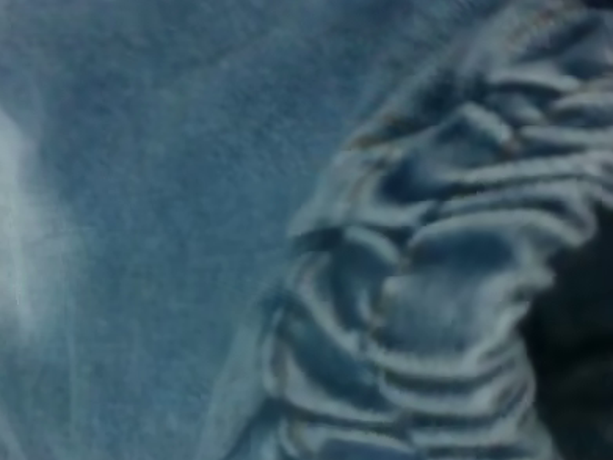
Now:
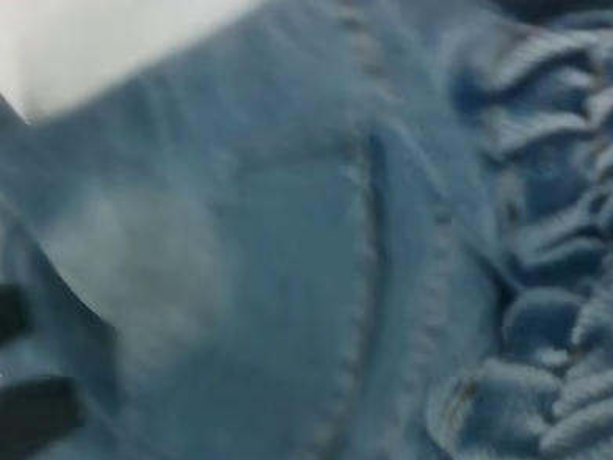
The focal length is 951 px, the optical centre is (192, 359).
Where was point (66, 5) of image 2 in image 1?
out of view
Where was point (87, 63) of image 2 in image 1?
out of view
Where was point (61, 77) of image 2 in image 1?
out of view
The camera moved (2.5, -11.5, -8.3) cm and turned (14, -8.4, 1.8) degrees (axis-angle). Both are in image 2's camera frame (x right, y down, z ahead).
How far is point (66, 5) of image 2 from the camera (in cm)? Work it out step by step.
Match in image 1: out of view, so can't triangulate
Depth by eye ≈ 51.6 cm
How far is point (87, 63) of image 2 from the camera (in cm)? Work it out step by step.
Match in image 1: out of view, so can't triangulate
Depth by eye ≈ 49.2 cm
